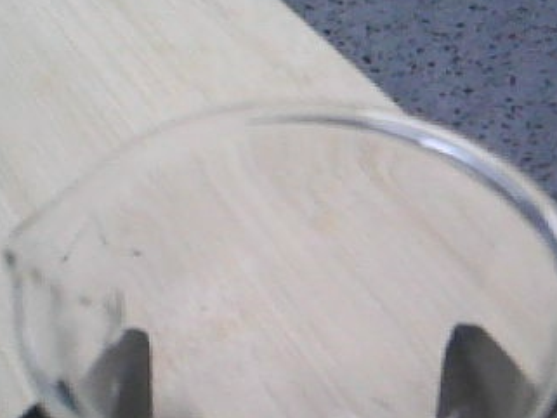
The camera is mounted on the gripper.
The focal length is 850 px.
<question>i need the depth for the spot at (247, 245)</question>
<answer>0.150 metres.</answer>
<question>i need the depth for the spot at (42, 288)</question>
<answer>0.144 metres.</answer>
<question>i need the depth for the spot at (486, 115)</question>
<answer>0.210 metres.</answer>
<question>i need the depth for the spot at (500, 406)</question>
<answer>0.095 metres.</answer>
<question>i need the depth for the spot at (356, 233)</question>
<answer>0.154 metres.</answer>
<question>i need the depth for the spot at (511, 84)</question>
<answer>0.219 metres.</answer>
